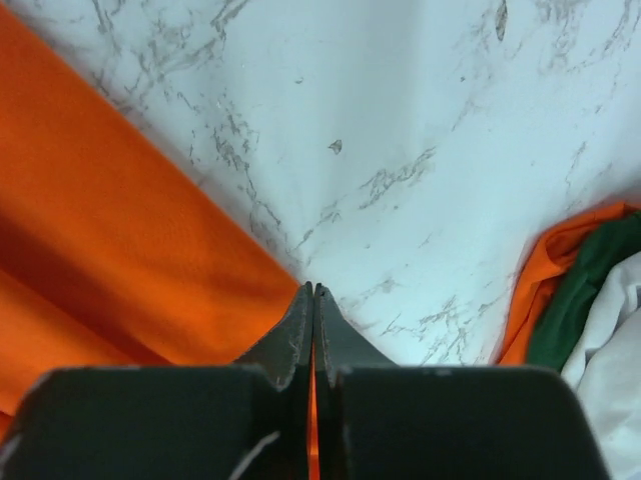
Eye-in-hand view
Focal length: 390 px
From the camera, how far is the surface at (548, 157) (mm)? ~194 mm
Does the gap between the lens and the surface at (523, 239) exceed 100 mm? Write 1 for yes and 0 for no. 1
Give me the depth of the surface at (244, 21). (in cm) ~11.6 cm
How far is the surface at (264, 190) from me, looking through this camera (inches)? ~5.6 in
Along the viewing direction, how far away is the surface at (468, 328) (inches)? ~9.2 in
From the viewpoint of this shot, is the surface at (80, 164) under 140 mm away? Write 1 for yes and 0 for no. 1
